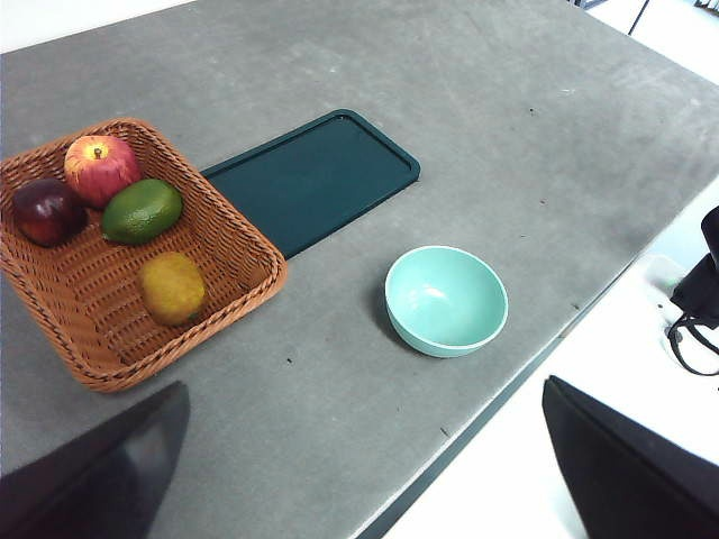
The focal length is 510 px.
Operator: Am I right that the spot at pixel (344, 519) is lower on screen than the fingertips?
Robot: yes
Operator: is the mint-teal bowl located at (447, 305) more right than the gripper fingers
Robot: yes
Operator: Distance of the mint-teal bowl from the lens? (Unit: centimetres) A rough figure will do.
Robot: around 55 centimetres
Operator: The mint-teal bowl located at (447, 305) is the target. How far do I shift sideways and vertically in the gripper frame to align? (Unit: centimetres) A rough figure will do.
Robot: right 8 centimetres, then down 16 centimetres
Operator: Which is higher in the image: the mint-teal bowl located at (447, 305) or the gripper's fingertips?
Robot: the mint-teal bowl located at (447, 305)
